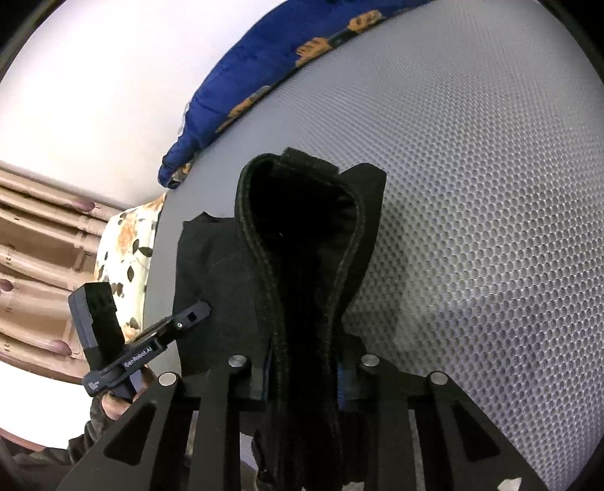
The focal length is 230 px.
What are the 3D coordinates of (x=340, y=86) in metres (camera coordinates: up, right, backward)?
(0.207, 0.048, -0.225)

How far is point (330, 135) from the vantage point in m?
0.216

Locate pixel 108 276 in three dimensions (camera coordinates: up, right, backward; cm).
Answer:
(-7.6, -71.8, -64.5)

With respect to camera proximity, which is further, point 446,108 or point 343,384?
point 446,108

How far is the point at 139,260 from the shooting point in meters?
0.630

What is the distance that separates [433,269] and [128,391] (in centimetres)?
28.7

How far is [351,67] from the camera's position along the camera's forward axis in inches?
8.69

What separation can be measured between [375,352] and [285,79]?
16.92 inches

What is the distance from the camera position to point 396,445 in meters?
0.039

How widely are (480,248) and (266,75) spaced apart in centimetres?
39.6

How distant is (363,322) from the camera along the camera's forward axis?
0.147 meters

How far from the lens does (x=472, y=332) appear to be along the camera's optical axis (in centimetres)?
9.9

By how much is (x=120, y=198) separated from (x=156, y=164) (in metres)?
0.428

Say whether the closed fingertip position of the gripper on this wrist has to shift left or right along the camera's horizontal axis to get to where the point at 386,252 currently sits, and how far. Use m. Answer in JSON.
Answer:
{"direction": "right", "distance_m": 0.056}

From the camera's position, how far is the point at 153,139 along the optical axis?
1.832 ft

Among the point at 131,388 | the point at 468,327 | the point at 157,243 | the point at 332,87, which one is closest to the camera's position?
the point at 468,327

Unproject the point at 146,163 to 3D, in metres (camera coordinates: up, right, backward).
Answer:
(0.337, -0.563, -0.663)

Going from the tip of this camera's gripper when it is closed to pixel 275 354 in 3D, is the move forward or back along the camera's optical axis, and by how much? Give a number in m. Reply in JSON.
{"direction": "back", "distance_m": 0.050}

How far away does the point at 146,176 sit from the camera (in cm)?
73.6

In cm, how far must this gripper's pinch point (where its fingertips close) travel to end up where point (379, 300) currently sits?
5.2

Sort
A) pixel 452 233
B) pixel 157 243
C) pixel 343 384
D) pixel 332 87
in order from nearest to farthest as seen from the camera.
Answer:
pixel 343 384, pixel 452 233, pixel 332 87, pixel 157 243

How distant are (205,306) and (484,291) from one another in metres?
0.242

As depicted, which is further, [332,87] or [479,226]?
[332,87]

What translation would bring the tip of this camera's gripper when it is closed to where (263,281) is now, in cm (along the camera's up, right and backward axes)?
(2.8, -1.4, 4.7)

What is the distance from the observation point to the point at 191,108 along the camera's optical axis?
0.377m

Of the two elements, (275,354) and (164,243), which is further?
(164,243)
